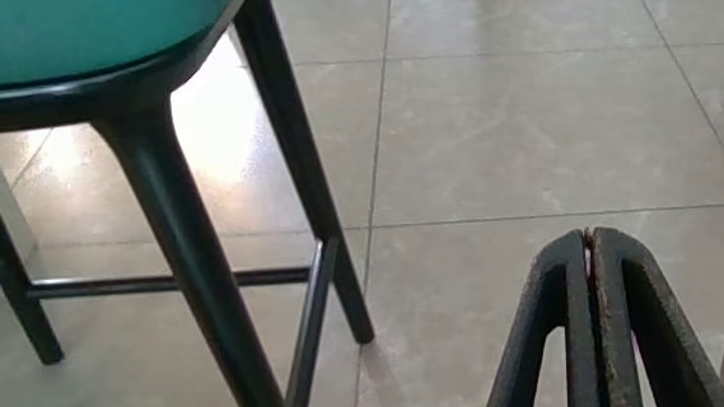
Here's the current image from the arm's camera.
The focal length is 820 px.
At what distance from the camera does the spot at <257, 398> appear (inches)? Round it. around 26 in
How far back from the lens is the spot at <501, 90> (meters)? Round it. around 1.62 m
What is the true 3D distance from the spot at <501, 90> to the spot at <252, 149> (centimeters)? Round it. around 49 cm
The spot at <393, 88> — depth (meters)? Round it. around 1.68 m
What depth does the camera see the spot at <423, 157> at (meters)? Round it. around 1.45 m
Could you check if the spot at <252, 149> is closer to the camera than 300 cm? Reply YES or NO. YES
